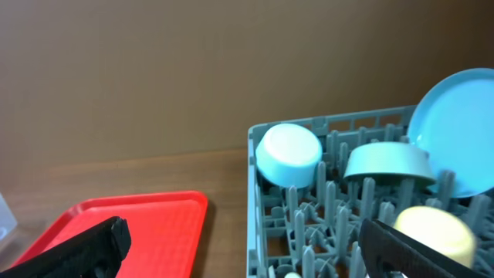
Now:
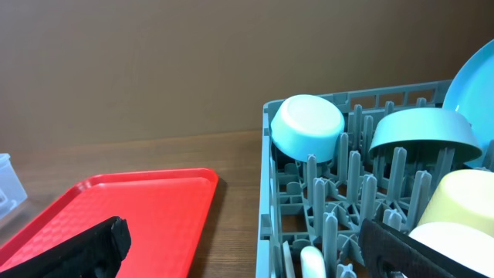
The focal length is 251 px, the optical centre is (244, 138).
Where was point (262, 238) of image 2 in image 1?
[250, 270]
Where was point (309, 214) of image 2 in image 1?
[292, 237]
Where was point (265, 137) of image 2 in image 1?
[250, 166]
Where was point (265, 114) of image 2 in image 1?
[250, 140]
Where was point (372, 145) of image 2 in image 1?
[346, 174]
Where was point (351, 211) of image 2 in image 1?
[329, 234]
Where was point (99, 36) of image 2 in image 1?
[87, 61]
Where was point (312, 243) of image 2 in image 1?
[294, 267]
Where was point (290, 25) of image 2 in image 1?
[272, 52]
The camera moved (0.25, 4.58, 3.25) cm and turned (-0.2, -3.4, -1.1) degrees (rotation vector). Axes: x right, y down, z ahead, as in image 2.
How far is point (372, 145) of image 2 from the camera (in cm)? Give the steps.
Match in image 1: (346, 174)
Lens distortion: small
Without the rotation = (346, 174) rotated by (0.2, 3.4, 1.1) degrees = (363, 176)
Shift in y = 176 - 145 = 31 px
Pixels from centre = 176 - 138 = 38 px
Depth = (focal length * move down - pixels from centre * move ahead) / shift = (251 * 4.58 - 38 * 3.25) / 31 = (1149.58 - 123.5) / 31 = 1026.08 / 31 = 33.1 cm
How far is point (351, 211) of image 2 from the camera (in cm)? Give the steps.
Match in image 1: (329, 234)
Lens distortion: small
Without the rotation = (329, 234) rotated by (0.2, 3.4, 1.1) degrees = (344, 237)
Shift in y = 237 - 211 = 26 px
Pixels from centre = 237 - 138 = 99 px
Depth = (focal length * move down - pixels from centre * move ahead) / shift = (251 * 4.58 - 99 * 3.25) / 26 = (1149.58 - 321.75) / 26 = 827.83 / 26 = 31.8 cm
